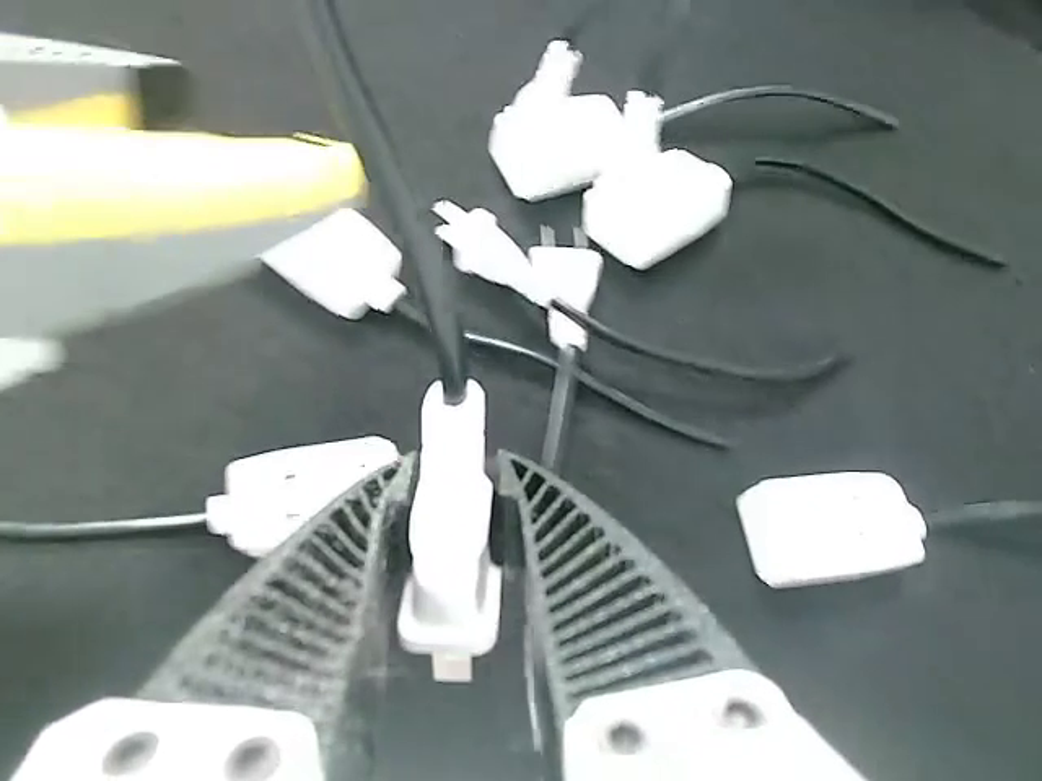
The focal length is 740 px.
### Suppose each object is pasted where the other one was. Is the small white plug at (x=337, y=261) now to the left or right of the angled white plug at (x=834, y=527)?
Right.

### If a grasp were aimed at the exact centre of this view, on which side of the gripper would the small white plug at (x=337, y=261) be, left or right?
Left.

